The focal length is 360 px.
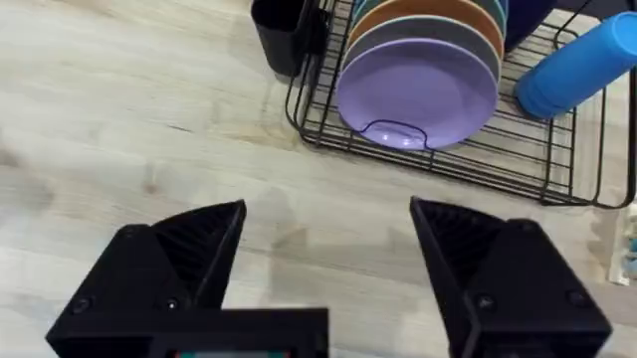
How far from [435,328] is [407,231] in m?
0.120

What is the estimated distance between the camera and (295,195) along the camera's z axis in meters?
0.463

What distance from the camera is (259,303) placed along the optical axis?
42.9 cm

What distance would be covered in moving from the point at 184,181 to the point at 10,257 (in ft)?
0.686

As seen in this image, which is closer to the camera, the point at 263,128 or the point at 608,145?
the point at 263,128

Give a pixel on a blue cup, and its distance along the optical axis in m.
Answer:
[576, 65], 0.413 m

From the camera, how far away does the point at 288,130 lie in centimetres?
48.3

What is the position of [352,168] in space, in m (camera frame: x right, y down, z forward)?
(0.039, -0.007, 0.478)

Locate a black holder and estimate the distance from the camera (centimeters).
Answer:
[284,36], 37.5 centimeters

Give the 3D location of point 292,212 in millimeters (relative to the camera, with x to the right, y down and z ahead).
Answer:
(-39, 49, 458)

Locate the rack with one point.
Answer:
(328, 134)

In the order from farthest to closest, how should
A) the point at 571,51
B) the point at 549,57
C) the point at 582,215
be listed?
the point at 582,215, the point at 549,57, the point at 571,51

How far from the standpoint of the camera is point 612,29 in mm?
377

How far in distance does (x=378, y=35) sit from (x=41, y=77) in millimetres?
436

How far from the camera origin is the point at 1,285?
41.1 cm

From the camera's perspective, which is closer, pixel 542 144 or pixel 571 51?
pixel 571 51

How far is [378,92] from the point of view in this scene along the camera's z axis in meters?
0.424

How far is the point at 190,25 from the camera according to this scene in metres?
0.509

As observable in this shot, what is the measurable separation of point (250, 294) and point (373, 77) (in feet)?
0.953

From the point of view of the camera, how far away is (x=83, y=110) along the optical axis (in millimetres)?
466
